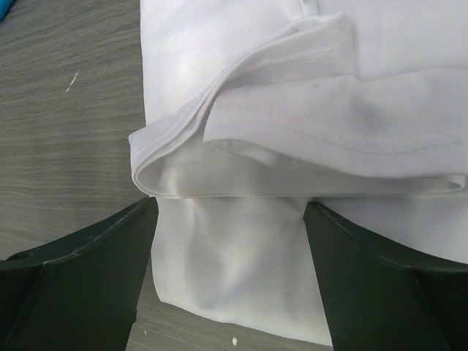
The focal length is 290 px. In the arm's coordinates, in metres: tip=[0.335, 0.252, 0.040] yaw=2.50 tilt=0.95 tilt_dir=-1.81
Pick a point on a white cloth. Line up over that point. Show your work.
White cloth: at (281, 102)
Where the gripper would land: (243, 206)
Error right in the image ~ 0.028 m
Error up in the image ~ 0.052 m
Image right, in the arm's axes = (cos(yaw), sin(yaw)) = (cos(2.50), sin(2.50)) = (-0.801, 0.598)
Image up, in the arm's axes = (-sin(yaw), cos(yaw)) = (-0.598, -0.801)
Move = error right * image right + error up * image up = 0.028 * (-0.801, 0.598) + 0.052 * (-0.598, -0.801) = (-0.054, -0.025) m
Goal = tip + move = (0.335, 0.252) + (-0.054, -0.025) = (0.281, 0.227) m
Length of the move = sqrt((-0.054)**2 + (-0.025)**2) = 0.060 m
Already lined up (within 0.02 m)? 0.060 >= 0.02, so no
